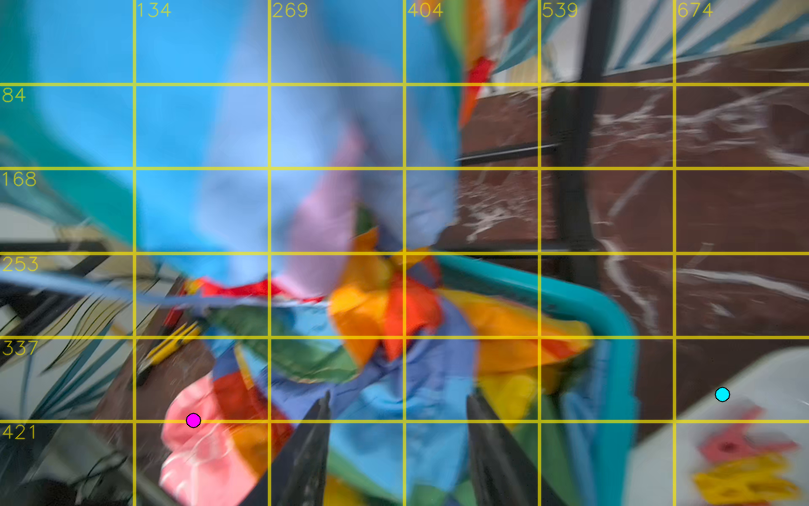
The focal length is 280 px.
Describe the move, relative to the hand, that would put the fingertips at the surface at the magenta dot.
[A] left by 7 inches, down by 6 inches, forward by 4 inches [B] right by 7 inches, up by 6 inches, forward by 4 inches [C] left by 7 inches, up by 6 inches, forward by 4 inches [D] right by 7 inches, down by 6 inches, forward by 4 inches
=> A
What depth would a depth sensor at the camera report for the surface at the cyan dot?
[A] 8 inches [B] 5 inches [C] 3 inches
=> A
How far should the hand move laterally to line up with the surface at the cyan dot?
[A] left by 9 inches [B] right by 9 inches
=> B
